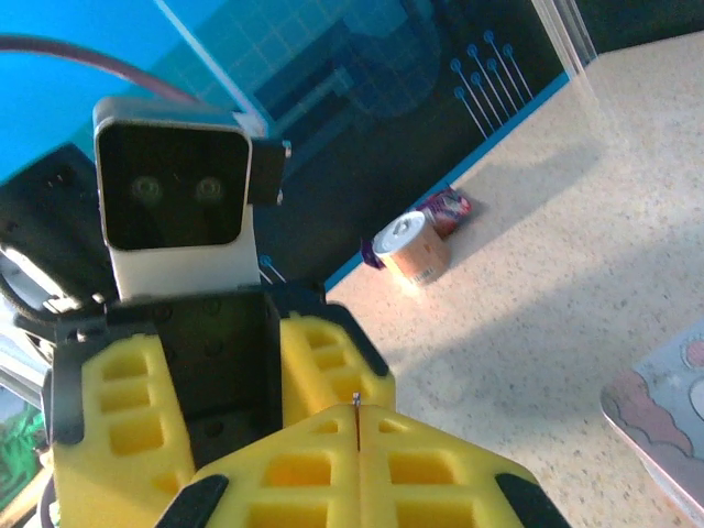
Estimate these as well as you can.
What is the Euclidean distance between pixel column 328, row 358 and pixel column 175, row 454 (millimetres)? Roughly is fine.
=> 52mm.
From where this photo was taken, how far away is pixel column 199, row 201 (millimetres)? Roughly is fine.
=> 139mm.
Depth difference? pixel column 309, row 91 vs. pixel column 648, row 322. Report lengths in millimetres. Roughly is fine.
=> 359mm.
